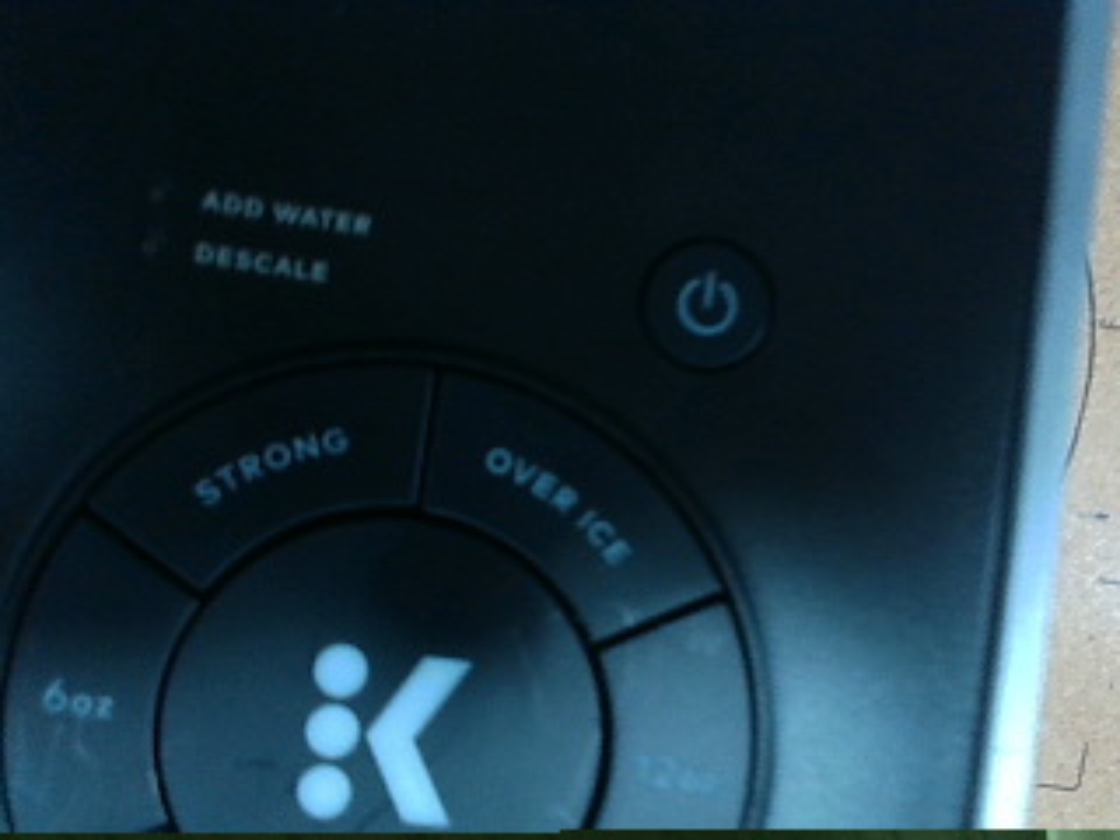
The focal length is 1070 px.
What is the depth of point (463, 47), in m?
0.10
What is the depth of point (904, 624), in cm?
10.0
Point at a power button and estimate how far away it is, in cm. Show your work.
Location: (705, 295)
Endpoints: (645, 306), (768, 306)
Apparent size = 768 − 645 = 123 px
Real size ≈ 1.1 cm
Distance = focal length × real size / apparent size = 1070 × 1.1 / 123 = 9.6 cm
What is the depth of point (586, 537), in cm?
9.7
